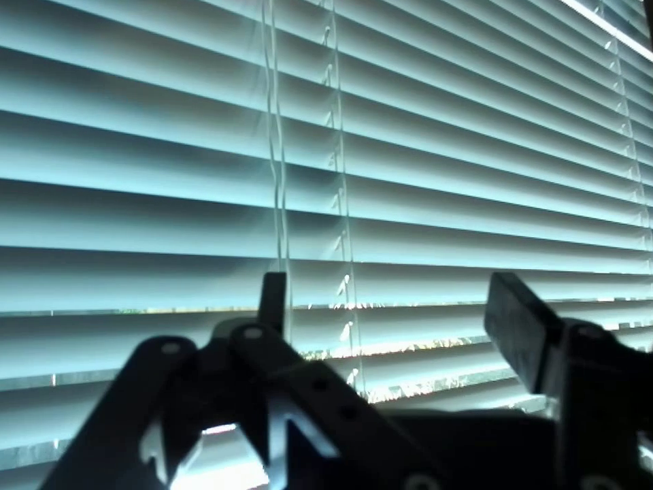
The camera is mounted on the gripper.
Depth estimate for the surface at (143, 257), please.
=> 19.5 centimeters
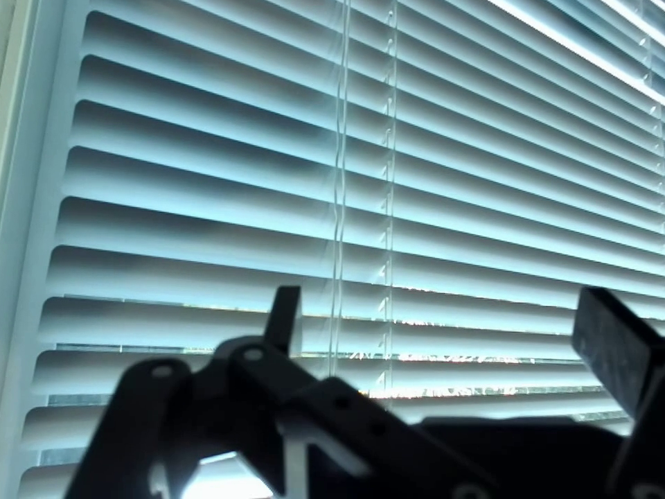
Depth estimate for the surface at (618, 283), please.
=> 48.0 centimeters
